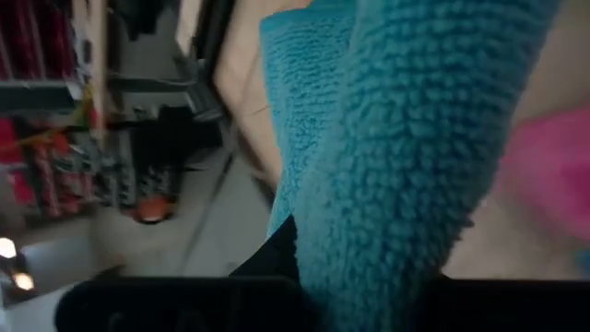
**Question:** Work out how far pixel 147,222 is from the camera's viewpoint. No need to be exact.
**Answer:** 3.2 meters.

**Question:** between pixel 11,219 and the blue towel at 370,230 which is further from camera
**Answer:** The more distant is pixel 11,219.

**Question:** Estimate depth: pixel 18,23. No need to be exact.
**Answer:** 2.6 meters from the camera.

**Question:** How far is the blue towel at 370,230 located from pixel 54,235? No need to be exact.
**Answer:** Looks like 5.2 meters.

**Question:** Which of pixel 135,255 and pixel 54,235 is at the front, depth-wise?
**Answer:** Pixel 54,235, it seems.

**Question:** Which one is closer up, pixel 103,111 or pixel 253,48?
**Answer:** Closer: pixel 253,48

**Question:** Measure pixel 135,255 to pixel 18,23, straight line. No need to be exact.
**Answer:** My estimate is 3.4 meters.

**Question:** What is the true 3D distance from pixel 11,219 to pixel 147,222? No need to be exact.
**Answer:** roughly 1.9 meters

